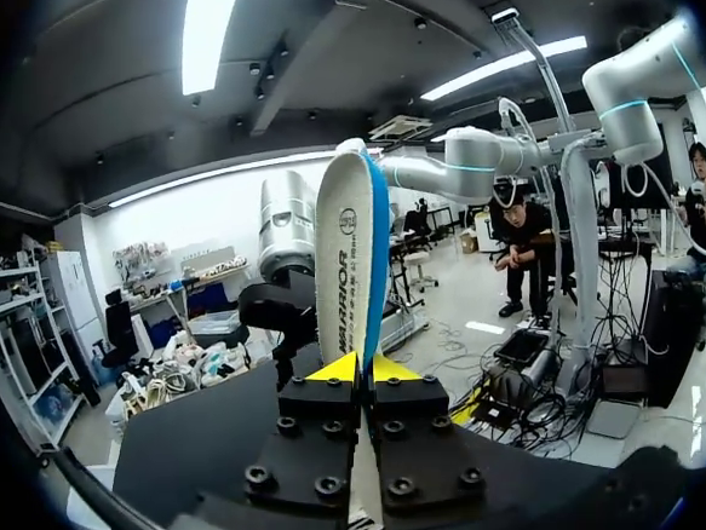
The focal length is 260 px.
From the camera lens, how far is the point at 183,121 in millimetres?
3013

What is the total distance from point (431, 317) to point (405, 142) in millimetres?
5164

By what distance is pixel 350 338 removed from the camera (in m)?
0.118

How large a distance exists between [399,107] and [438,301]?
14.176 feet

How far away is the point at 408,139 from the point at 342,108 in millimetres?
2044

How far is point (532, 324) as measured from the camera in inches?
42.45

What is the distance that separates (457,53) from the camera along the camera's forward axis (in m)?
2.804

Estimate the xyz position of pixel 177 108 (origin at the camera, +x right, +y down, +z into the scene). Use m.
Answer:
(-2.642, -2.295, 2.580)

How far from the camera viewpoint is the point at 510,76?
115.13 inches

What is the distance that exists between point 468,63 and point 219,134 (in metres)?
4.573

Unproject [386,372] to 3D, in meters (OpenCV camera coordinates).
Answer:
(0.013, 0.043, 0.095)

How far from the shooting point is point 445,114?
14.986 ft

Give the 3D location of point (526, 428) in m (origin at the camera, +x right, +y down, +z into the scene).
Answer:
(0.728, 0.711, 0.736)

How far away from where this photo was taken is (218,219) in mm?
4329

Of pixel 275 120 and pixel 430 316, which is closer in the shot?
pixel 430 316

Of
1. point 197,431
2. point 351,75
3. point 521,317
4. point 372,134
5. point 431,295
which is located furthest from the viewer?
point 372,134

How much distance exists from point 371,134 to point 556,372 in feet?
17.813

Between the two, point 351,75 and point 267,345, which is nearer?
point 267,345

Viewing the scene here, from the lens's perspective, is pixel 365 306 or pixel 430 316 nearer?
pixel 365 306

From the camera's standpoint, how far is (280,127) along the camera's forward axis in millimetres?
4320

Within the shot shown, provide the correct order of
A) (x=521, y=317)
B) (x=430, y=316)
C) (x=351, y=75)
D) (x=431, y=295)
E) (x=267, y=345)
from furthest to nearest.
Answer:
(x=351, y=75)
(x=431, y=295)
(x=430, y=316)
(x=267, y=345)
(x=521, y=317)

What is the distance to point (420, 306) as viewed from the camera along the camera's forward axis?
2623mm

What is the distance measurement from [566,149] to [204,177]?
5173mm
